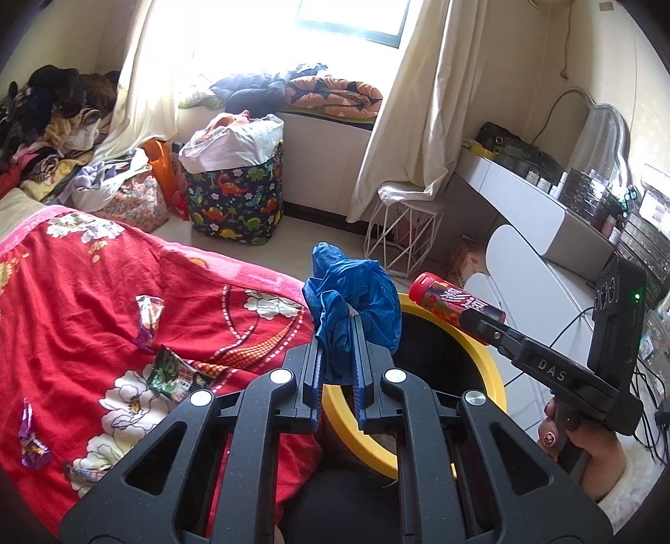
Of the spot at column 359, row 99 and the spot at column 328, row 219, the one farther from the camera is the spot at column 328, row 219.
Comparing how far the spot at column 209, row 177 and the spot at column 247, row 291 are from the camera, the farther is the spot at column 209, row 177.
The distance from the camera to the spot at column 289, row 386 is 7 cm.
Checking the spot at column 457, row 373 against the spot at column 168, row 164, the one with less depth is the spot at column 457, row 373.
